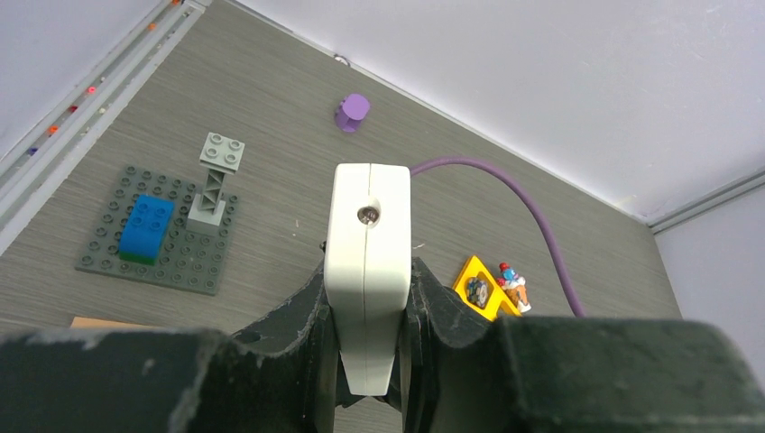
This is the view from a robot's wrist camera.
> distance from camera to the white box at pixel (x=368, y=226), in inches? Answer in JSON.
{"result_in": 3.6}
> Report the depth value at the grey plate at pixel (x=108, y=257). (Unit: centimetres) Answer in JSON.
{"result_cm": 37.9}
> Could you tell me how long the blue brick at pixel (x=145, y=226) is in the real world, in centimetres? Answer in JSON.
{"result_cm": 6.5}
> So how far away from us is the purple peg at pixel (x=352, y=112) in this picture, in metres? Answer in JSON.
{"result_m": 0.620}
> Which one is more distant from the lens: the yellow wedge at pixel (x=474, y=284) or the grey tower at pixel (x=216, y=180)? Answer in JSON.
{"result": "yellow wedge"}
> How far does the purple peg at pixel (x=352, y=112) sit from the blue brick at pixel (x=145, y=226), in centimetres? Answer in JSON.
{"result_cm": 35.5}
